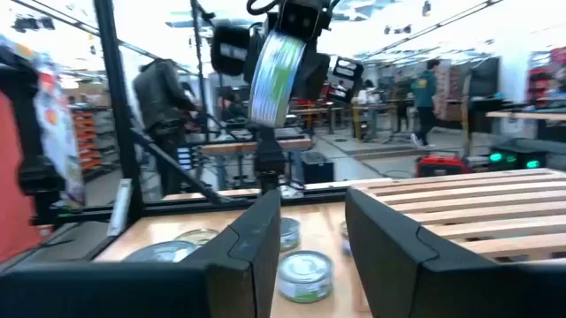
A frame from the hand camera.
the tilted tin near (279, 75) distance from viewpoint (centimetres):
28.9
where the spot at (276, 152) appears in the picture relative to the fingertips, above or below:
above
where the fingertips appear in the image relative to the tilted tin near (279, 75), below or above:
below
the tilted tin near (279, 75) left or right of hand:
left
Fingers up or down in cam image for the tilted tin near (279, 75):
up
